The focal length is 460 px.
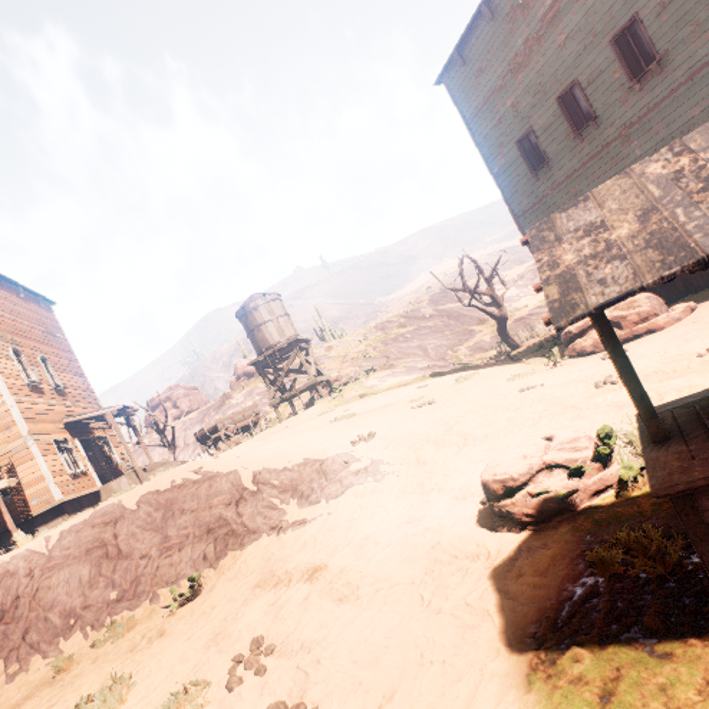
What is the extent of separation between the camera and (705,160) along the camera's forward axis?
2413 millimetres

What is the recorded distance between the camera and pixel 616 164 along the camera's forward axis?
14.1m

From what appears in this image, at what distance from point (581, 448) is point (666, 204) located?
3005mm

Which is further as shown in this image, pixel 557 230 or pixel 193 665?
pixel 193 665

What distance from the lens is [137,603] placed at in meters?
8.56

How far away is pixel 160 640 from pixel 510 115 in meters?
18.0

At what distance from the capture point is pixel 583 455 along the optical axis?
178 inches

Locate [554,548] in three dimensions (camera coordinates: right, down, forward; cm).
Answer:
(169, 166, 379)

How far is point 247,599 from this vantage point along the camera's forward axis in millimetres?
6378

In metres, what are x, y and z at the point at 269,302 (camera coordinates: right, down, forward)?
(-4.41, -2.57, 23.85)

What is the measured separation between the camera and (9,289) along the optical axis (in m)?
20.4

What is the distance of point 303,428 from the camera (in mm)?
17674

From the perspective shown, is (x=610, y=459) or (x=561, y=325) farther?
(x=610, y=459)

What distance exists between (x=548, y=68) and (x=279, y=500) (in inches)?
584

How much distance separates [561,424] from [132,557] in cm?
904

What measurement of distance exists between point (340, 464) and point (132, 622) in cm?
489

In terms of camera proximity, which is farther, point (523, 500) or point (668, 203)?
point (523, 500)

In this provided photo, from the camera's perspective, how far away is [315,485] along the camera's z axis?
9.66m

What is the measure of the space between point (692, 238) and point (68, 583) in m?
12.1

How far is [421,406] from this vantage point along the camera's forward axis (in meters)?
13.1

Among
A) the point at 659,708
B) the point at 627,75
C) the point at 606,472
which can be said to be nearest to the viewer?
the point at 659,708

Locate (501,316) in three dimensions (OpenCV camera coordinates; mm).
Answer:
(8079, -1953, 25748)

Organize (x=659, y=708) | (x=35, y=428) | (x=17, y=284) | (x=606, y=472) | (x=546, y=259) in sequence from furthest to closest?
1. (x=17, y=284)
2. (x=35, y=428)
3. (x=606, y=472)
4. (x=546, y=259)
5. (x=659, y=708)
